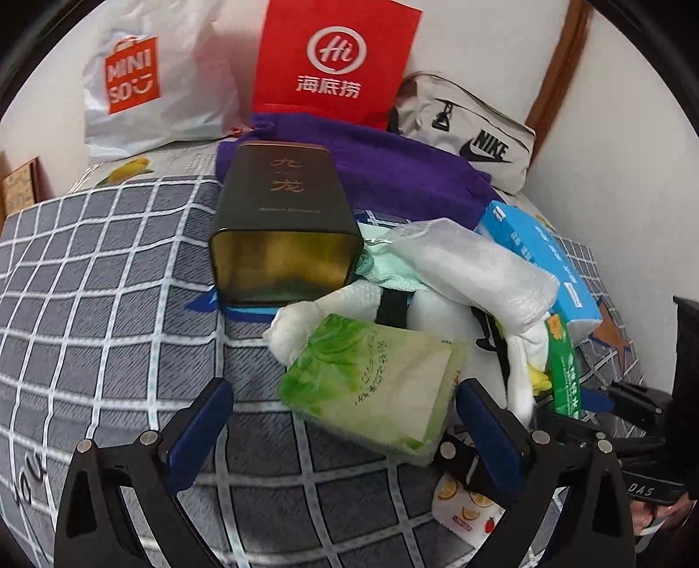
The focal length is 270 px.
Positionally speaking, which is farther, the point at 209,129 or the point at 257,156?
the point at 209,129

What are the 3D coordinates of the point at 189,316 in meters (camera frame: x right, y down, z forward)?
(-0.093, 0.008, 0.141)

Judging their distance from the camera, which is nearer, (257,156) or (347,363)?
(347,363)

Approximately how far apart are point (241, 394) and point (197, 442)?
0.178 feet

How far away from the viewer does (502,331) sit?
0.438 feet

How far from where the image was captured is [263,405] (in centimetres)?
12.5

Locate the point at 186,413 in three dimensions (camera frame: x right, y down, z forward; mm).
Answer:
(-55, 38, 75)

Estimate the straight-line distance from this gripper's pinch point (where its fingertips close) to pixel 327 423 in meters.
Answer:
0.030

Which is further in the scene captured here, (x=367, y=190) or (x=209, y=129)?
(x=209, y=129)

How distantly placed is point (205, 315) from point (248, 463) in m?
0.089

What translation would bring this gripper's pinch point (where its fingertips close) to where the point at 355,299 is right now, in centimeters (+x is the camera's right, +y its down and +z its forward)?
(0.7, -3.7, 3.0)

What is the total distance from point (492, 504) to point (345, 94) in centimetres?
50.3

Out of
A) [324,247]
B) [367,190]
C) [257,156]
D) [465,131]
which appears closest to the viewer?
[324,247]

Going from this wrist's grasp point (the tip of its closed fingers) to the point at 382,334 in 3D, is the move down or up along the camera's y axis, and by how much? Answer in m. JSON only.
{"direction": "up", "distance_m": 0.021}

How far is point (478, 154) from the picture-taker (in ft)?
1.304

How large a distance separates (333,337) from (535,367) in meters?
0.128

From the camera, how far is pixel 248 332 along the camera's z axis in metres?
0.151

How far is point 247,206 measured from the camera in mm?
125

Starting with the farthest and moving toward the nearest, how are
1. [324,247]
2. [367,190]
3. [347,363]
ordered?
[367,190]
[324,247]
[347,363]

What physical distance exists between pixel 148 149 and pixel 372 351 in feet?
1.314

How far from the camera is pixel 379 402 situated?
9.9 cm

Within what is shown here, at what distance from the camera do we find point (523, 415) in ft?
0.368

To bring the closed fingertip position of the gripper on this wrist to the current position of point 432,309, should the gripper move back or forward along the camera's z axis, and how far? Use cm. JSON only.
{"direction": "forward", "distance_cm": 2.4}

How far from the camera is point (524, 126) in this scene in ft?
1.284

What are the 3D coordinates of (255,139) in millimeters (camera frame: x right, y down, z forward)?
(-95, -174, 235)

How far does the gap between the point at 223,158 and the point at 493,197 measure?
35.4 cm

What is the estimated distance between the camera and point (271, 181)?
0.143 meters
